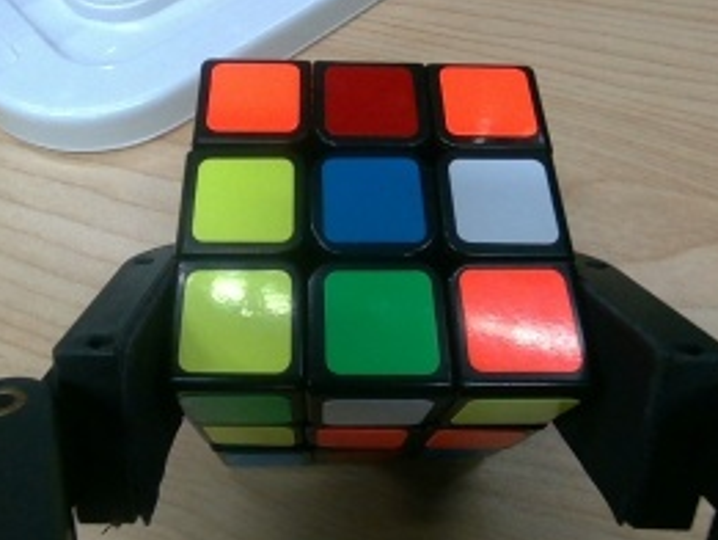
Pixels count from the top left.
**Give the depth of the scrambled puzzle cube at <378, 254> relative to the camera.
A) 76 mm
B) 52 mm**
A)

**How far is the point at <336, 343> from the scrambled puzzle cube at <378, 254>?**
13 mm

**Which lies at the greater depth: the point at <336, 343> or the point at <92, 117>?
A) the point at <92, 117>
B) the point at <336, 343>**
A)

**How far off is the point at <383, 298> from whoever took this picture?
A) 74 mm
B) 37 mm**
A)

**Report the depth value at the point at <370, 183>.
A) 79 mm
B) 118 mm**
A)

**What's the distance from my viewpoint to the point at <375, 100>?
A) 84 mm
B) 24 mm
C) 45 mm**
A)

